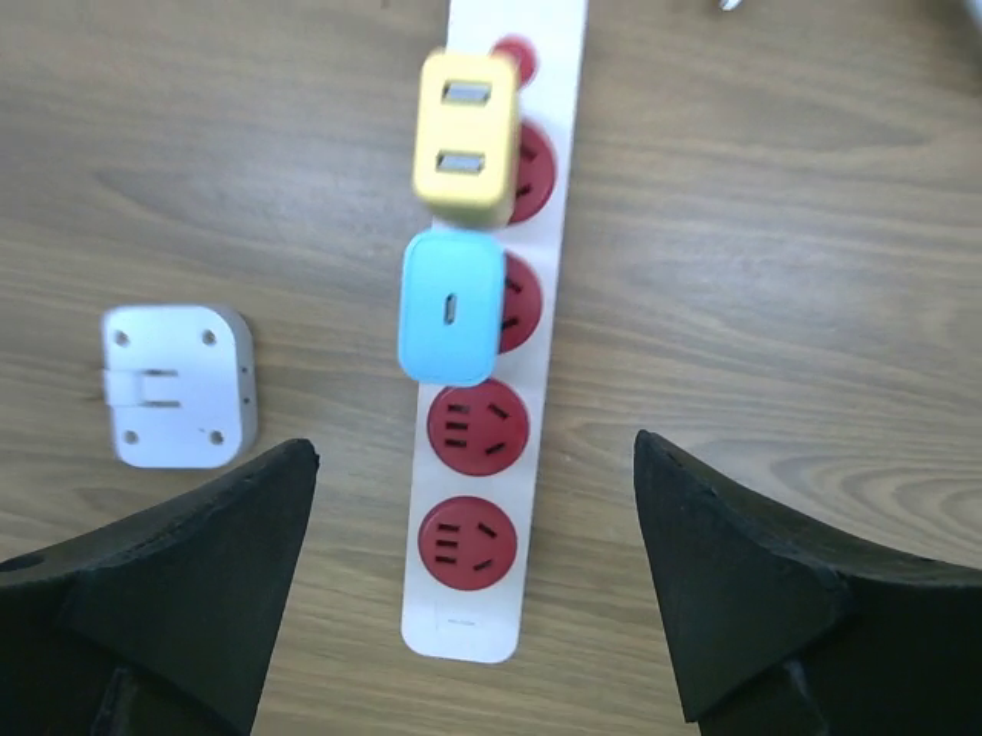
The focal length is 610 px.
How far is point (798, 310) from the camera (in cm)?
23.6
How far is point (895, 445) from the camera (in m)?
0.241
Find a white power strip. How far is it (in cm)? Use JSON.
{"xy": [451, 624], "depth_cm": 23.0}
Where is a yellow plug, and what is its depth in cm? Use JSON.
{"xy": [465, 160], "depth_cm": 16.1}
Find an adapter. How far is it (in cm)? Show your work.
Pixel: (178, 376)
Opposite edges: (176, 306), (184, 468)
Span in the image = √((184 - 176)² + (468 - 306)²) = 162 px
True span ≈ 6.5 cm
Depth = focal length · true span / span in the image = 610 · 6.5 / 162 = 24.5 cm
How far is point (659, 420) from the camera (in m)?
0.245
